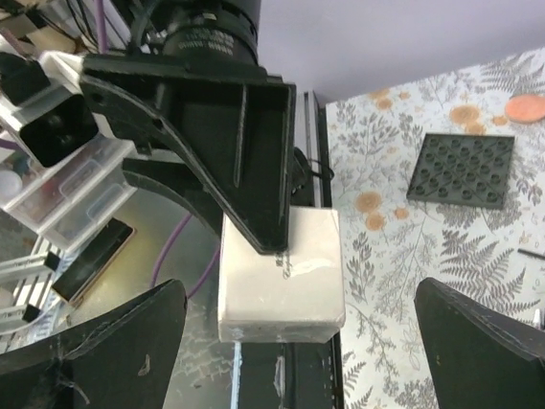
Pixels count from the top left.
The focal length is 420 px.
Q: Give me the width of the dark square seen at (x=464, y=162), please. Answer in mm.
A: Around 124 mm across.
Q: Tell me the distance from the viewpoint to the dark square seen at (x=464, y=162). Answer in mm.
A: 597 mm or so.
